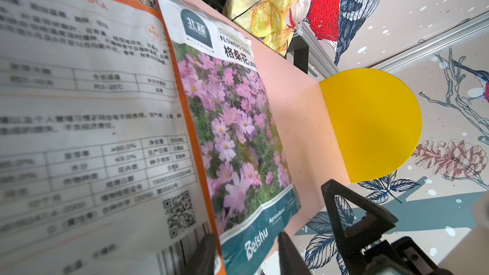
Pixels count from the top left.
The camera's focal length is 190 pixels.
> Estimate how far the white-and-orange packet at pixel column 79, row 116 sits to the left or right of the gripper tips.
6.1 cm left
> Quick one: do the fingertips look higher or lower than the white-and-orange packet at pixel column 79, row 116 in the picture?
lower
